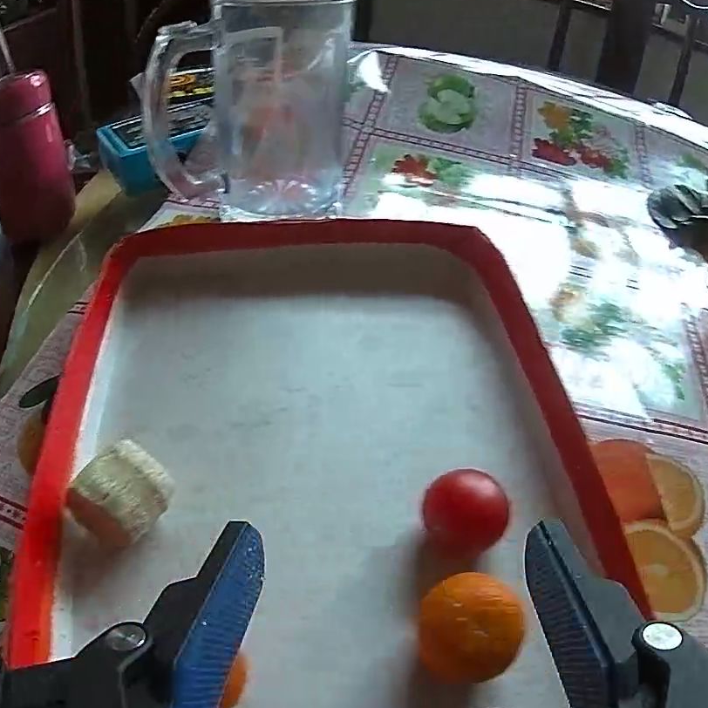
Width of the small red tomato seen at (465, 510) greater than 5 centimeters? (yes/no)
no

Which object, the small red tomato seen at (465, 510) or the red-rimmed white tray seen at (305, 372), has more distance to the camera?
red-rimmed white tray

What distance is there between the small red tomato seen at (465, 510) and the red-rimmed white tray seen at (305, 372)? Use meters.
0.105

